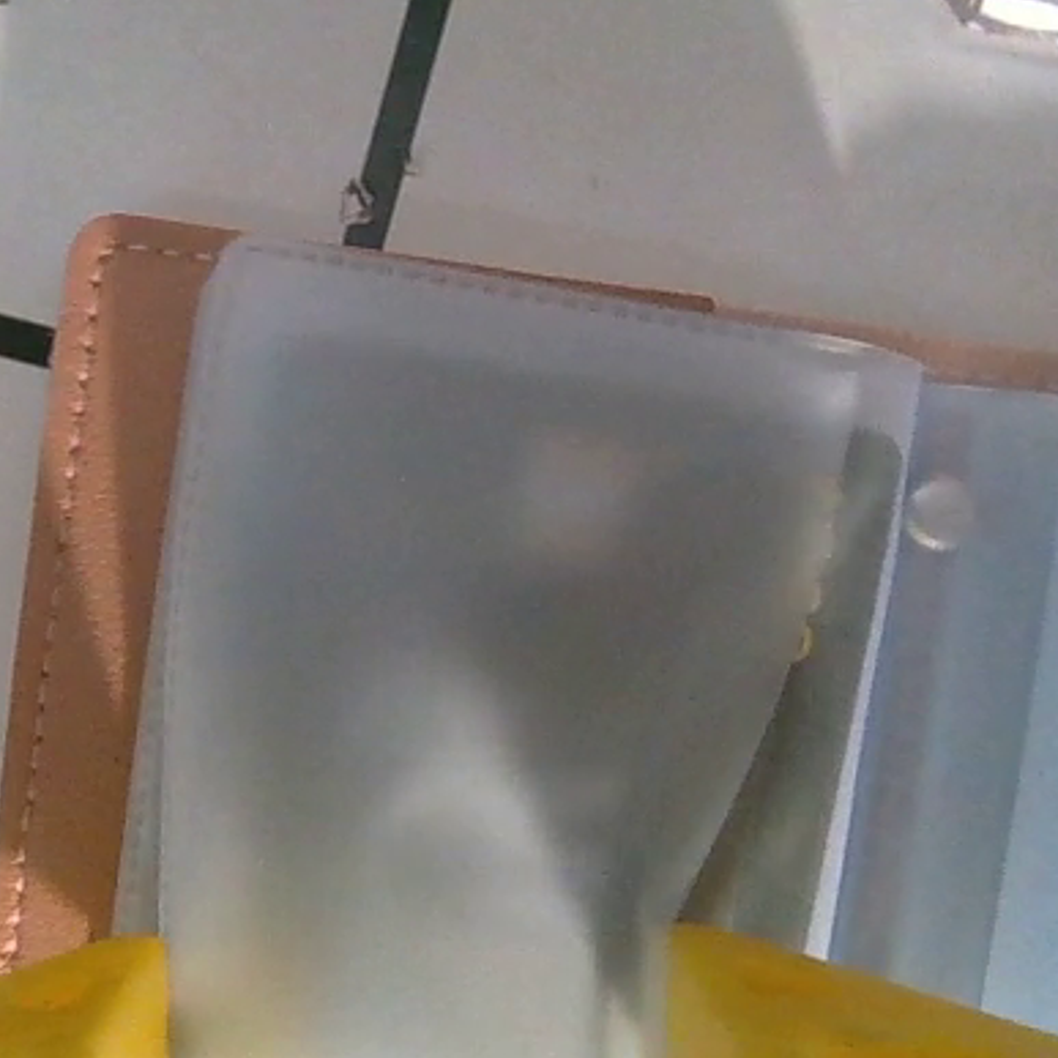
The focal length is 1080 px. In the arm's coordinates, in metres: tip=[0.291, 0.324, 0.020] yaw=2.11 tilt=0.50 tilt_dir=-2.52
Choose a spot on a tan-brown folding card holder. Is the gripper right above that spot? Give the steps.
Tan-brown folding card holder: at (72, 608)
Going straight down, the gripper lands at: (407, 981)
Offset right in the picture ≈ -0.031 m
Offset up in the picture ≈ 0.034 m
Picture right, in the arm's axes = (cos(yaw), sin(yaw)) = (cos(2.11), sin(2.11)) = (-0.513, 0.858)
Picture up, in the arm's axes = (-sin(yaw), cos(yaw)) = (-0.858, -0.513)
Move = offset right * picture right + offset up * picture up = -0.031 * (-0.513, 0.858) + 0.034 * (-0.858, -0.513) = (-0.013, -0.044) m
Target = tip + move = (0.291, 0.324) + (-0.013, -0.044) = (0.278, 0.280) m
Distance to move = sqrt((-0.013)^2 + (-0.044)^2) = 0.046 m
Lined up (within 0.02 m)? 0.046 >= 0.02, so no
